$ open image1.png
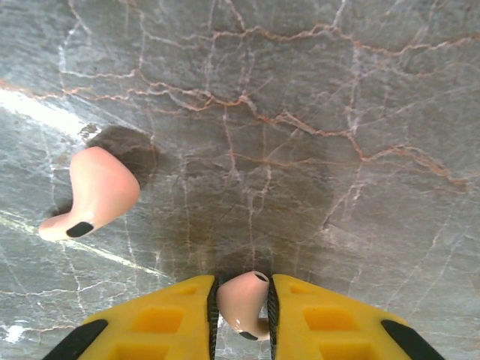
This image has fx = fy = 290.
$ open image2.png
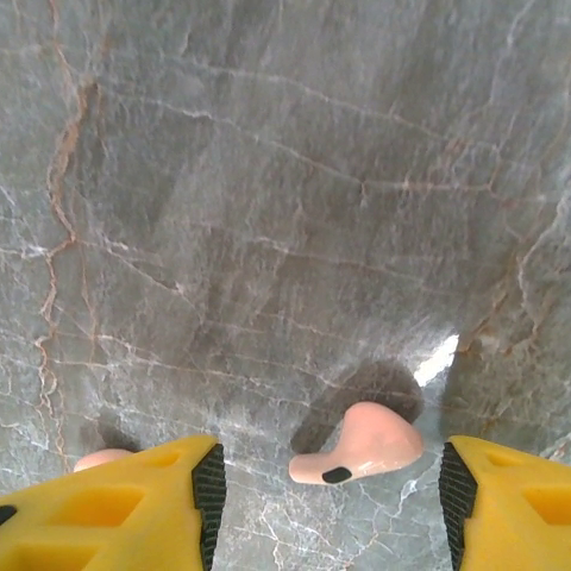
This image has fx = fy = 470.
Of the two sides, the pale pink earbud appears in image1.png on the left.
